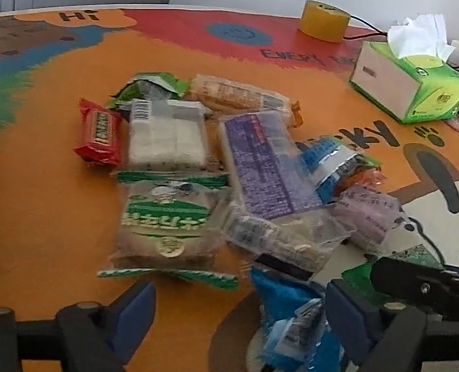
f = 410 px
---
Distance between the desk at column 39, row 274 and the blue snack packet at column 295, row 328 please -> 12.0 cm.
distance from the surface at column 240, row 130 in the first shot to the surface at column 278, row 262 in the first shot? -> 11.6 cm.
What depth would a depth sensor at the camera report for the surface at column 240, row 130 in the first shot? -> 27.0 cm.
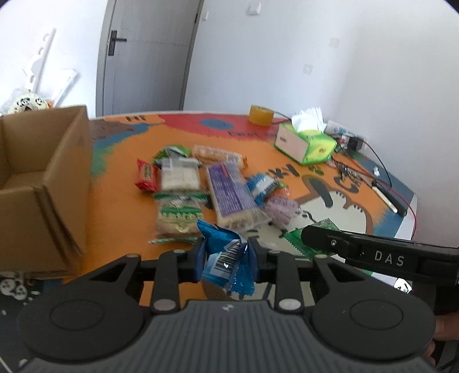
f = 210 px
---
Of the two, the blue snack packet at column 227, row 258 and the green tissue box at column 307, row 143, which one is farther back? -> The green tissue box.
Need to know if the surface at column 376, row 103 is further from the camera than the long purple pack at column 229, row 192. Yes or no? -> Yes.
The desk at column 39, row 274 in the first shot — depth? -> 17.5 cm.
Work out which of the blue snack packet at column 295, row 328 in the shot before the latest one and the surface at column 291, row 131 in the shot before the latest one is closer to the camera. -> The blue snack packet at column 295, row 328 in the shot before the latest one.
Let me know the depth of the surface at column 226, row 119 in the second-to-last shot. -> 28.5 cm.
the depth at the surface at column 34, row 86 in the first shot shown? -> 30.8 cm.
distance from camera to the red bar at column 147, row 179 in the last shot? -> 25.0 cm.
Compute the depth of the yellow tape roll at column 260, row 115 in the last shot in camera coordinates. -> 61.8 cm.
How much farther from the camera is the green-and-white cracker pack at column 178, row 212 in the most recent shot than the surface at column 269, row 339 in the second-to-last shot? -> 6.0 cm.
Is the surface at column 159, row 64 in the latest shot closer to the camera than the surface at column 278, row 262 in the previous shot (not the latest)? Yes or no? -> No.
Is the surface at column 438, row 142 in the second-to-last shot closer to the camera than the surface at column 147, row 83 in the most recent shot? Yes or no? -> Yes.
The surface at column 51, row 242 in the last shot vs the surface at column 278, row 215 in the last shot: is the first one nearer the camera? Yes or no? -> Yes.
